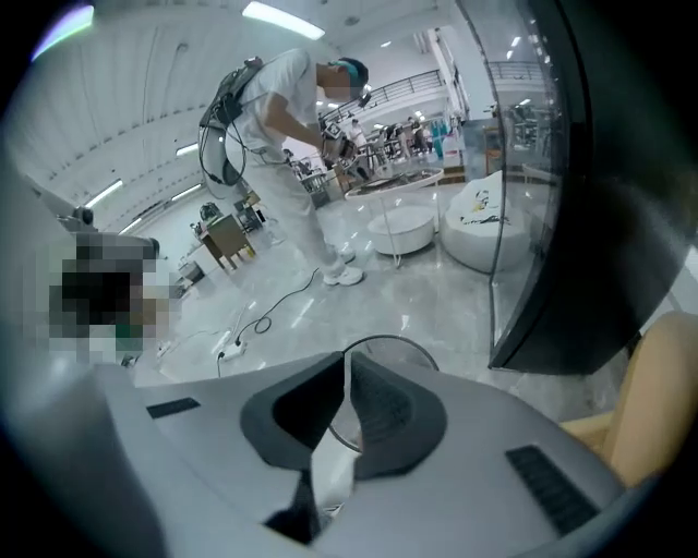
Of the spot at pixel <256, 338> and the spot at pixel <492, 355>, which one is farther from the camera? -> the spot at pixel <256, 338>
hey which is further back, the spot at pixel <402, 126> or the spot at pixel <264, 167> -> the spot at pixel <402, 126>
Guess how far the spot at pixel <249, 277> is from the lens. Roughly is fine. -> approximately 169 cm
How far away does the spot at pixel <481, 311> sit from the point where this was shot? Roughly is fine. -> approximately 53 cm
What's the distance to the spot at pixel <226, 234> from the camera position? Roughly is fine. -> approximately 205 cm
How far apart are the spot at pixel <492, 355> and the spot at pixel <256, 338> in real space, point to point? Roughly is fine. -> approximately 109 cm
